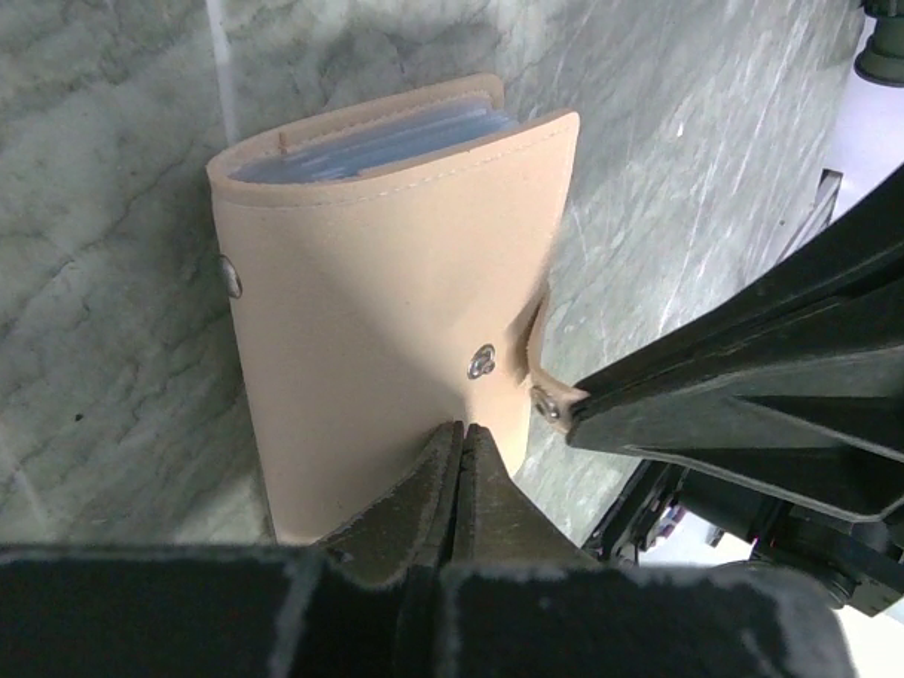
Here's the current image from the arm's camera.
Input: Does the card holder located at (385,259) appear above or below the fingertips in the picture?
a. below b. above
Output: b
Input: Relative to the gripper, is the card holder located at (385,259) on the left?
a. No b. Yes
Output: b
